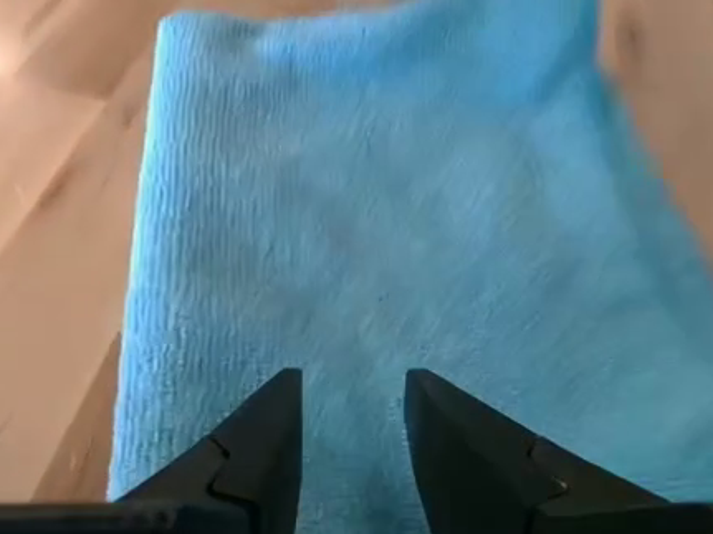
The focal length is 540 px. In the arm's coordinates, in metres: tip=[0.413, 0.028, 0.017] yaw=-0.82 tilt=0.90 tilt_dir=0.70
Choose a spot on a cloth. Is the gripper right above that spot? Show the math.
Cloth: pixel (351, 433)
Where the gripper would land: (350, 433)
Gap right in the image ≈ 0.000 m
Gap up in the image ≈ 0.000 m
Image right, in the arm's axes = (cos(yaw), sin(yaw)) = (cos(-0.82), sin(-0.82)) = (0.682, -0.731)
Image up, in the arm's axes = (-sin(yaw), cos(yaw)) = (0.731, 0.682)
Move = gap right · image right + gap up · image up = 0.000 · (0.682, -0.731) + 0.000 · (0.731, 0.682) = (0.000, 0.000) m
Target = tip + move = (0.413, 0.028) + (0.000, 0.000) = (0.413, 0.028) m
Length of the move = √(0.000² + 0.000²) = 0.000 m
Lined up (within 0.02 m)? 0.000 < 0.02, so yes
